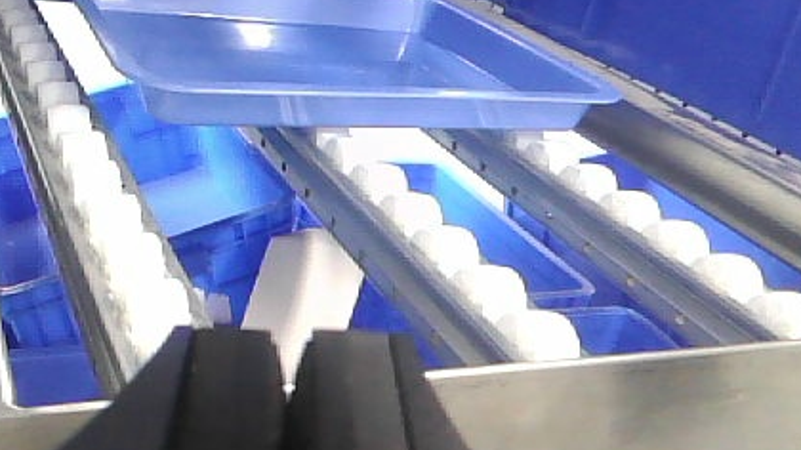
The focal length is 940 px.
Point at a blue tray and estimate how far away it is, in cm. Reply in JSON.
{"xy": [321, 48], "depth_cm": 67.2}
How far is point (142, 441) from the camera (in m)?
0.09
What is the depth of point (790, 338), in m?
0.39
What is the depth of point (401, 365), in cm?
10.7
